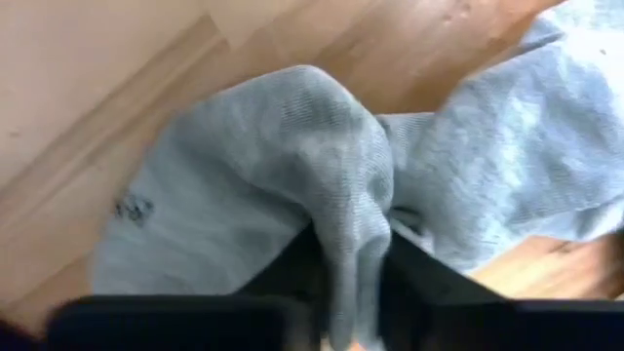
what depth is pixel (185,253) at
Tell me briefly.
Roughly 4 inches from the viewpoint.
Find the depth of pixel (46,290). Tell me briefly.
It's about 4 inches away.
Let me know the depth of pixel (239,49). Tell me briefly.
Around 3 inches.
